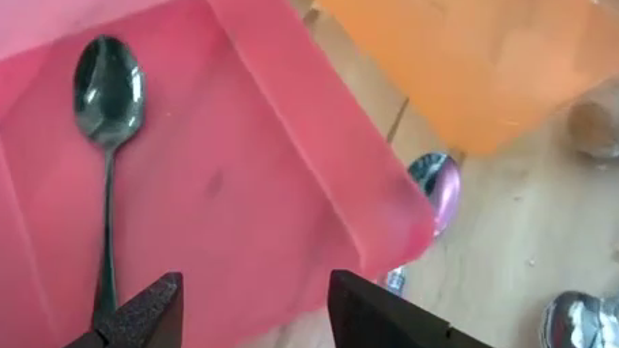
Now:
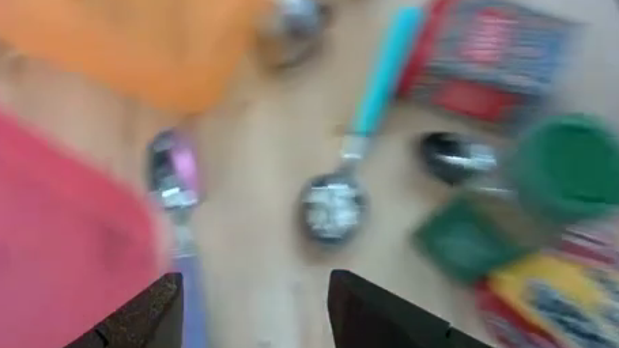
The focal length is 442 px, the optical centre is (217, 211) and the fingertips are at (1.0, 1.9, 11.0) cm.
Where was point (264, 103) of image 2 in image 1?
[545, 184]
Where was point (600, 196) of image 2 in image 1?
out of view
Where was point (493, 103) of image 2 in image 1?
out of view
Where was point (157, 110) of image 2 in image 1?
[428, 128]
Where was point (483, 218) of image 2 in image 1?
out of view
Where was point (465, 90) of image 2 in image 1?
out of view
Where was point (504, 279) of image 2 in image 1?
out of view
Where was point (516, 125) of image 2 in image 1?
out of view
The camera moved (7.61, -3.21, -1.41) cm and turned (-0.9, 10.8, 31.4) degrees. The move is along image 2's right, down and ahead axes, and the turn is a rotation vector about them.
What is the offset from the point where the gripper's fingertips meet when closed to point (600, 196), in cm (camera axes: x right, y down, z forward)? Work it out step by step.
In image 1: out of view, so can't triangulate
Depth by eye: about 16.1 cm
Right of the camera: about 14.2 cm
Down from the camera: about -0.6 cm
Offset = (right, down, depth) - fingertips = (14.2, -0.6, 16.1) - (1.0, 1.9, 11.0) = (13.2, -2.5, 5.1) cm
If I closed now, would that point be between the fingertips? no
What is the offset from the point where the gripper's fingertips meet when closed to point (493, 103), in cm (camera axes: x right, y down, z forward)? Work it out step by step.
In image 1: out of view, so can't triangulate
Depth by eye: about 26.3 cm
Right of the camera: about 16.6 cm
Down from the camera: about -6.5 cm
Offset = (right, down, depth) - fingertips = (16.6, -6.5, 26.3) - (1.0, 1.9, 11.0) = (15.6, -8.4, 15.3) cm
If I closed now, would that point be between the fingertips? no
